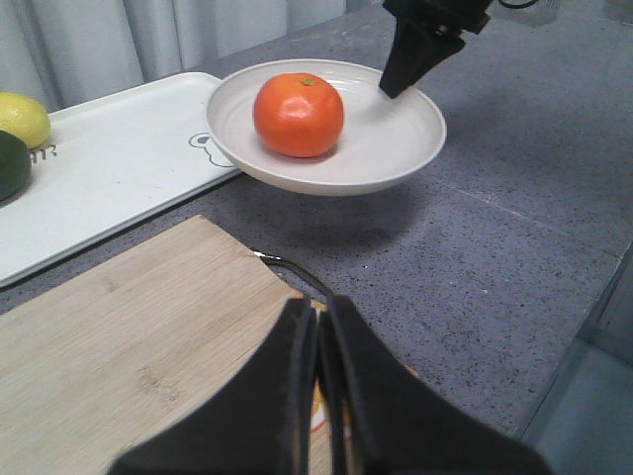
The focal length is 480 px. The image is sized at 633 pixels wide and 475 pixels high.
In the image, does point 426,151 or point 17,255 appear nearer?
point 426,151

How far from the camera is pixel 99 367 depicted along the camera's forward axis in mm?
305

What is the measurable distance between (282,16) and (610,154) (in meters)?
0.587

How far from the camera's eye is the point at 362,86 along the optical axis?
0.468m

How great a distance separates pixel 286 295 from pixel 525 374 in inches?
6.57

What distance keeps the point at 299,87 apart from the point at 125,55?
426 mm

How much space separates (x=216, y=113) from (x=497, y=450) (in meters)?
0.369

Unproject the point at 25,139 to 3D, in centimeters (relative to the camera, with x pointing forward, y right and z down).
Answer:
(51.6, -30.8, -8.1)

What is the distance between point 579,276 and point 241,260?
0.266 metres

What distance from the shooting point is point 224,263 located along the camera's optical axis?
37.9 cm

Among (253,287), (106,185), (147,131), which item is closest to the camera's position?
(253,287)

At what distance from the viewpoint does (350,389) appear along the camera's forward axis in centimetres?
7.9

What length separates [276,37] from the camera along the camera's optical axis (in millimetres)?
883

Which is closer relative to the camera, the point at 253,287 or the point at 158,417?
the point at 158,417

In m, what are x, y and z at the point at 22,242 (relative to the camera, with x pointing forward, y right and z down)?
(0.421, -0.254, 0.024)

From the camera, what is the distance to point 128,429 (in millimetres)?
273

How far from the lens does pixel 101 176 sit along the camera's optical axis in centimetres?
50.4

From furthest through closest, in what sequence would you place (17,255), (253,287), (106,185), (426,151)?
(106,185) → (17,255) → (426,151) → (253,287)

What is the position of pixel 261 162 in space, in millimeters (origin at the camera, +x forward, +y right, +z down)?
(383, -44, -42)

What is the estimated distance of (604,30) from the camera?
86.8cm

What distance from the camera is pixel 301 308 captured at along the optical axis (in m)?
0.112

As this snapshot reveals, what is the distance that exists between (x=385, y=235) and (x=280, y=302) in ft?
0.418

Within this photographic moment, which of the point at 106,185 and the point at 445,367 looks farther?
the point at 106,185
